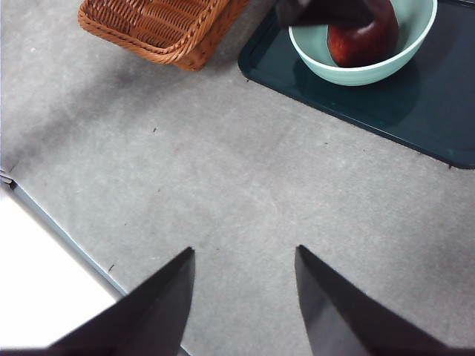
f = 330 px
To set a sponge in the same half of the image as the part of the tray at pixel (421, 107), should the robot put it in the left or right half?
Right
If I flick the round mint-green ceramic bowl at pixel (414, 14) sideways toward whichever left-or-right border of the image is closest, does it go left or right?
Right
